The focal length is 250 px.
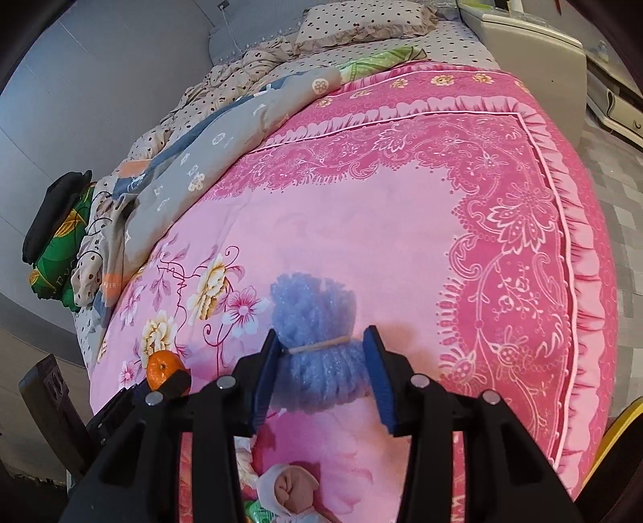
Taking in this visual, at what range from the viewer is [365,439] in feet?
0.520

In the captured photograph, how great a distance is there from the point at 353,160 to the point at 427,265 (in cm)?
19.3

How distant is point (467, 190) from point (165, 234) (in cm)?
57.0

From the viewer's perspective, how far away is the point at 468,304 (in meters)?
0.170

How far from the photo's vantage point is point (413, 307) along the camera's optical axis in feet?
0.635

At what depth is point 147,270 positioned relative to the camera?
0.436 metres

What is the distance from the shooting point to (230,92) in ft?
3.131

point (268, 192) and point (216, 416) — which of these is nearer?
point (216, 416)

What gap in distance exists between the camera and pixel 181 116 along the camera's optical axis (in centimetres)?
107.2

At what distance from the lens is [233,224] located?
0.362 metres

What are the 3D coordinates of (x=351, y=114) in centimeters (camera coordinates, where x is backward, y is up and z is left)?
(-37.9, 28.9, -5.5)

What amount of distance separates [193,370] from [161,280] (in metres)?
0.210

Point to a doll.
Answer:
[291,493]

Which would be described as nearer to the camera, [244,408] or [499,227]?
[244,408]

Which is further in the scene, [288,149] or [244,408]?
[288,149]

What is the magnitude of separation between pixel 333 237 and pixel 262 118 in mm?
388

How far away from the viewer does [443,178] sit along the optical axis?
0.756 ft

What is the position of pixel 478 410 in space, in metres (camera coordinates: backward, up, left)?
(-0.061, -0.045, -0.052)
